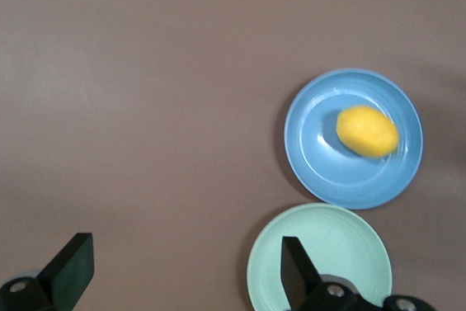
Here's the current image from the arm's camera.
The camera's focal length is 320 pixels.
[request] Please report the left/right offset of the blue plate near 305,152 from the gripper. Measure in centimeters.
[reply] Just about 15.1 cm right.
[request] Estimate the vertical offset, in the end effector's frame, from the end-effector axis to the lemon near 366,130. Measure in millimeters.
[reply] Move 40 mm up.
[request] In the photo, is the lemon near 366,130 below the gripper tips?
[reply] No.
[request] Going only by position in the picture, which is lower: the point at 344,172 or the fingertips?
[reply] The fingertips are lower in the picture.
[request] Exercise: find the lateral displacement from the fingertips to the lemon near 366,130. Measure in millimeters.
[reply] Something like 217 mm right.
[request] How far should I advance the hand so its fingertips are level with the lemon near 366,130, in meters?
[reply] Estimated 0.257 m.
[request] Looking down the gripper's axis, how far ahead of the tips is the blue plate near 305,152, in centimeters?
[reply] It's 30.0 cm.
